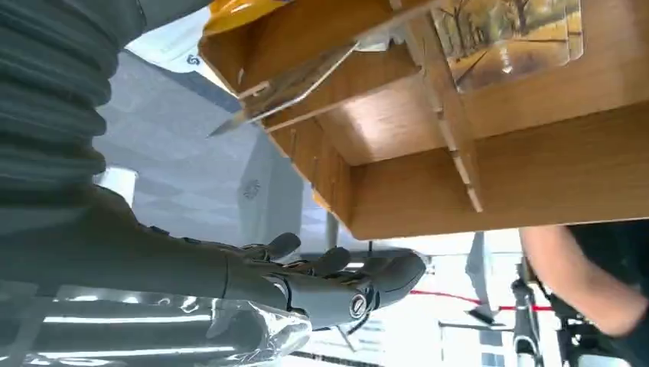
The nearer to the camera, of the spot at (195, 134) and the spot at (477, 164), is the spot at (477, 164).
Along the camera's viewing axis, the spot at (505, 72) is 0.177 m out.
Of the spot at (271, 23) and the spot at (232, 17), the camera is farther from the spot at (271, 23).
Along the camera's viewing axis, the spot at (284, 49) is 0.172 m out.
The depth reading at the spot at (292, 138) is 0.218 m.
